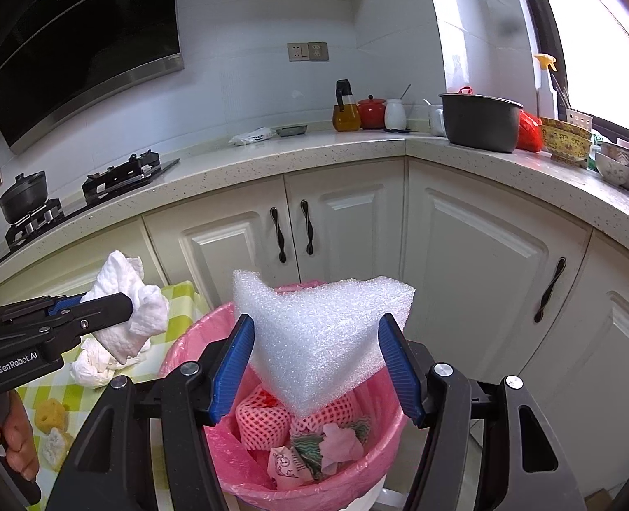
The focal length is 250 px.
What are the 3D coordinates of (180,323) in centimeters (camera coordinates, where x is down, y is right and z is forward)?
(11.2, -22.2, 36.7)

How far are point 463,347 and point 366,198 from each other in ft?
1.447

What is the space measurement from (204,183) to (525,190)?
52.3 centimetres

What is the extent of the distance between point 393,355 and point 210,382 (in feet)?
0.232

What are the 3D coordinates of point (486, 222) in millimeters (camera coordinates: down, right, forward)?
(-63, 320, 393)

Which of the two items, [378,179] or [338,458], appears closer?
[338,458]

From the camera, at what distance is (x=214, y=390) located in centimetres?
6.8

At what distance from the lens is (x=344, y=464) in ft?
0.767

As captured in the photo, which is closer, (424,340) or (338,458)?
(338,458)

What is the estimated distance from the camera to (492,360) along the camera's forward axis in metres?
0.431

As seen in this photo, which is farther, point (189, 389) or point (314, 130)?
point (314, 130)

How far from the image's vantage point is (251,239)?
52.1 centimetres

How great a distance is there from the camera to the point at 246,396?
1.089 feet

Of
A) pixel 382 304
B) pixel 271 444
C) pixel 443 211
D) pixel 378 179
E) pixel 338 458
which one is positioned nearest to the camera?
pixel 382 304

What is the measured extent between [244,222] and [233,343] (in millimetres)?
431

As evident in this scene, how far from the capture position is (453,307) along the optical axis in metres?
0.540

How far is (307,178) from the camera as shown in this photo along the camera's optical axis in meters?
0.502

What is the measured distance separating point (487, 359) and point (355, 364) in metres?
0.525

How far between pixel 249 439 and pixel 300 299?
0.292 metres

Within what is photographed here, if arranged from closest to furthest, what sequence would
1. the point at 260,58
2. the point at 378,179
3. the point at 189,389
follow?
the point at 189,389
the point at 378,179
the point at 260,58

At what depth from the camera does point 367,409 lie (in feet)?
0.975

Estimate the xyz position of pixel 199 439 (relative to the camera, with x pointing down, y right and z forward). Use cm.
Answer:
(4.7, -3.0, 4.7)

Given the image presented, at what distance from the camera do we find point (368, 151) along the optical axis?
488 mm
